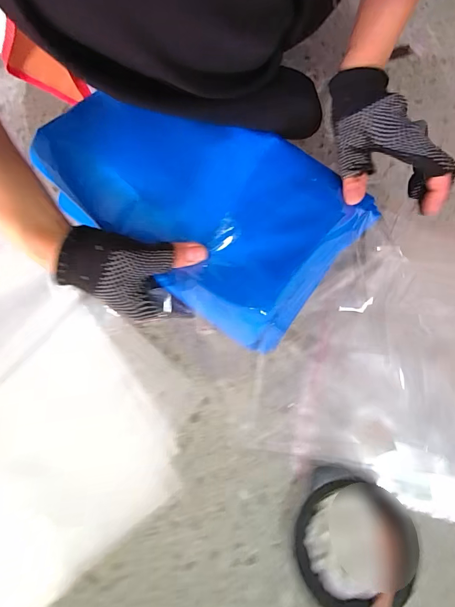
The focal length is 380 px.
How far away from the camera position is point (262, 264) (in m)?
0.30

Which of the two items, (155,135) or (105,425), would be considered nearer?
(155,135)

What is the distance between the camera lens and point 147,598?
0.40 m

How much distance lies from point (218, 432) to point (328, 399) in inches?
4.79

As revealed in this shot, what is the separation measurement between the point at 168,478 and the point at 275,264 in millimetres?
256

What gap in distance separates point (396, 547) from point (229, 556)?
0.16 metres

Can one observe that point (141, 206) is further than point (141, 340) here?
No

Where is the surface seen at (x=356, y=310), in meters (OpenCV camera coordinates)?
(0.140, 0.006, 0.401)

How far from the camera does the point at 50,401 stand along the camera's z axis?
1.464 feet

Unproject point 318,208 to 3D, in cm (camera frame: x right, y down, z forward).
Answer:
(8.0, -8.4, 31.8)

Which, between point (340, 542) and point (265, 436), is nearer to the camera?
point (340, 542)

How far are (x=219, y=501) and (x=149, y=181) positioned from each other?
0.32 m

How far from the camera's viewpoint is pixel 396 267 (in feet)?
1.30

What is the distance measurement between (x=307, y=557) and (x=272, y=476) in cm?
7.2

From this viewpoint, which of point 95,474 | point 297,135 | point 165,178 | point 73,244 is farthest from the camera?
point 95,474

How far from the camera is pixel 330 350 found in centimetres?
41.2

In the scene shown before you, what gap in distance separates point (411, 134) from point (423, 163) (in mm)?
27

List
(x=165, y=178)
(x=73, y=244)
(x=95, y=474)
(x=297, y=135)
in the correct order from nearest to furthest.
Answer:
(x=73, y=244), (x=165, y=178), (x=297, y=135), (x=95, y=474)

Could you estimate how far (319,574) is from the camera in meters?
0.37

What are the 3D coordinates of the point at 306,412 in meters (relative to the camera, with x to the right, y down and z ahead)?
(0.085, 0.114, 0.413)

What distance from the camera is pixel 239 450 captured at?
16.36 inches

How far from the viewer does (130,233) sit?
33.7 centimetres

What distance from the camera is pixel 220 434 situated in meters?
0.42
